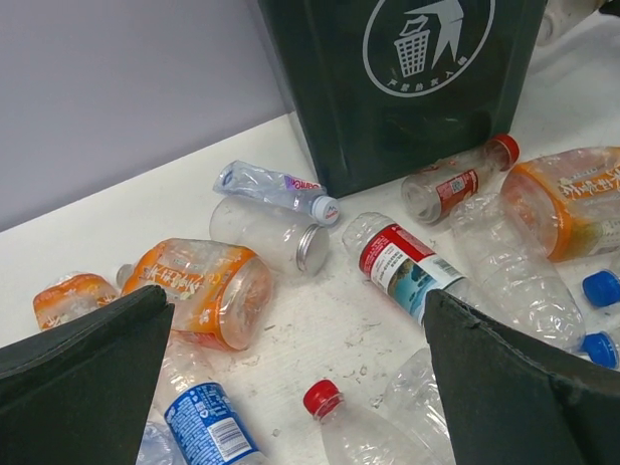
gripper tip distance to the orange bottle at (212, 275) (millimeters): 310
